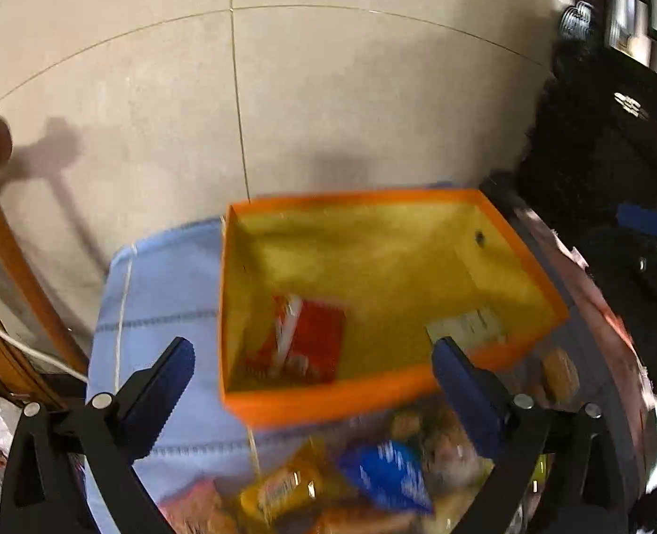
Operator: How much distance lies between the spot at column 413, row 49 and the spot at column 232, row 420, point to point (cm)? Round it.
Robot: 53 centimeters
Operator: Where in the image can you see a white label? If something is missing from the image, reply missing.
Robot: column 467, row 326
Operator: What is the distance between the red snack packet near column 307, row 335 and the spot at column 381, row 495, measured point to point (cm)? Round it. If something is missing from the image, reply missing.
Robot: 20 centimeters
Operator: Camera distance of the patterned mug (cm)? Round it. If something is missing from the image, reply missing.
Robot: missing
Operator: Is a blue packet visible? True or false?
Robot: true
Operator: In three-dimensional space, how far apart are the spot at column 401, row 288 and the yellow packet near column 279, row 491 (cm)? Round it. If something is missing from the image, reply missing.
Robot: 31 centimeters
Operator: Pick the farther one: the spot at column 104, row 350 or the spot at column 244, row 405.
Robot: the spot at column 104, row 350
